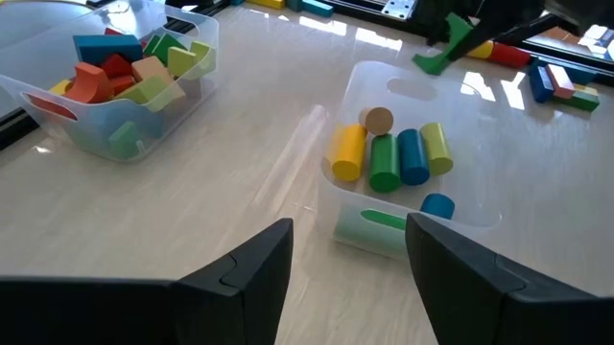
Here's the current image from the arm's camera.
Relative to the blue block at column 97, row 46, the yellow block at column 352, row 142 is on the right in the image.
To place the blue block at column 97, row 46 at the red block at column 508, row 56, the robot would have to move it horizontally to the right in the image.
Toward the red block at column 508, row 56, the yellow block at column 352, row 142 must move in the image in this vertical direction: up.
